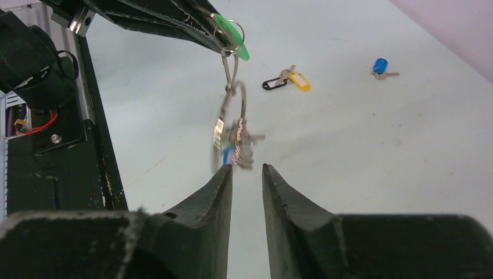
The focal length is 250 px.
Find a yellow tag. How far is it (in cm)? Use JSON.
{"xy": [296, 78], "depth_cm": 47.1}
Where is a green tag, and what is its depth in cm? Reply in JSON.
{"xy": [225, 23], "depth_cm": 14.2}
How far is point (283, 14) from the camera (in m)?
0.579
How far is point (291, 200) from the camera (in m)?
0.091
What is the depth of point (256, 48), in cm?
51.6
